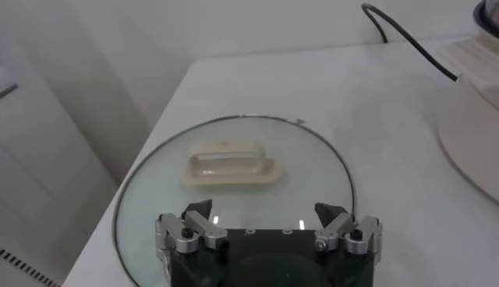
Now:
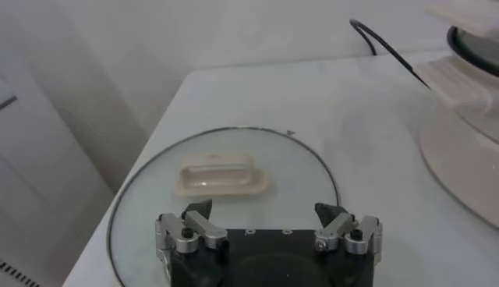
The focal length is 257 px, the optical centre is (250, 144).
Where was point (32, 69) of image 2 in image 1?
[33, 58]
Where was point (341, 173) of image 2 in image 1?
[354, 162]
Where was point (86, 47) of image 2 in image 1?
[88, 34]
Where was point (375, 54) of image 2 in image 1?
[386, 41]
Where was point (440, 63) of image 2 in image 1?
[466, 43]
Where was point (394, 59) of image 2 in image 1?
[407, 46]
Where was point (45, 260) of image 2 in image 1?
[50, 250]
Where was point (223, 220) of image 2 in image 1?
[230, 212]
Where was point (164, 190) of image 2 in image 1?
[170, 180]
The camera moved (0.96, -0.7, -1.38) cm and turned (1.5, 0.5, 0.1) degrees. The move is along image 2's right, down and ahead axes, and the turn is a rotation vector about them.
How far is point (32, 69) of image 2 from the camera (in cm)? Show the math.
Same point in image 1: (33, 58)
Lens distortion: small
With the camera's turn undone = (33, 58) rotated by (-1.5, -0.5, -0.1) degrees = (31, 65)
Disparity in y = 65 - 69 = -4 px, too small to triangulate
Depth by eye ≈ 65.4 cm
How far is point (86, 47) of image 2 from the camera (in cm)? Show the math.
Same point in image 1: (88, 34)
Lens distortion: small
With the camera's turn undone = (88, 34) rotated by (-1.5, -0.5, -0.1) degrees = (86, 42)
Disparity in y = 42 - 47 = -5 px, too small to triangulate
Depth by eye ≈ 61.4 cm
